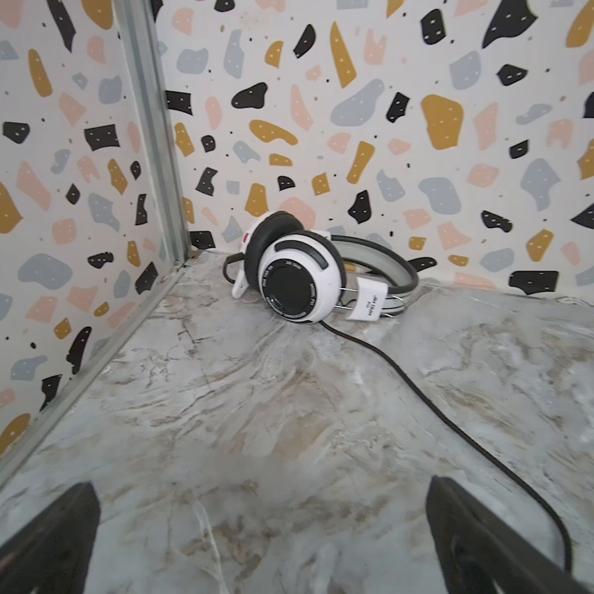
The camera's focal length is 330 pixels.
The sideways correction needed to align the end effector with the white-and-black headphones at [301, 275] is 4.4 centimetres to the right.
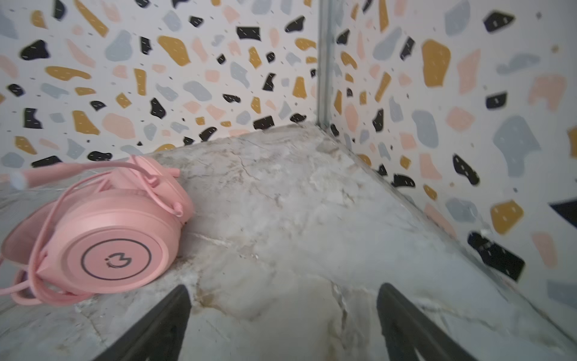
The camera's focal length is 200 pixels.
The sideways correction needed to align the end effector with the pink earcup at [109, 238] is 15.0 centimetres to the left.
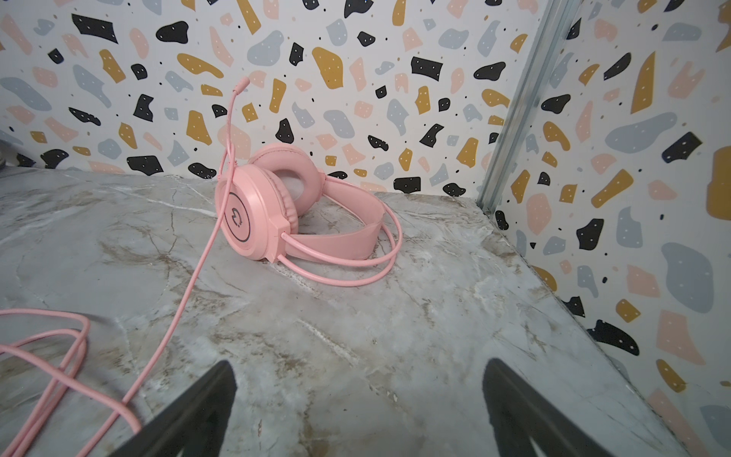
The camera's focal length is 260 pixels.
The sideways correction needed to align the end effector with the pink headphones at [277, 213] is 8.0 centimetres to the left.
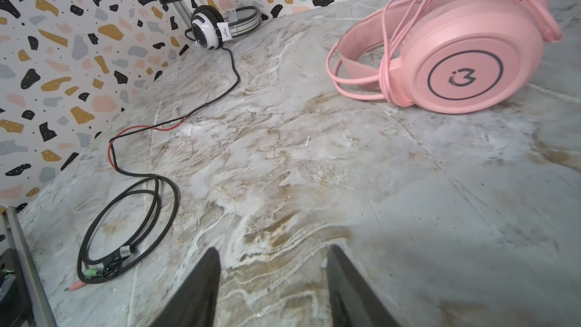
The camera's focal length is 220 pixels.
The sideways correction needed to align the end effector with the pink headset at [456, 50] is 15.6 centimetres to the right.
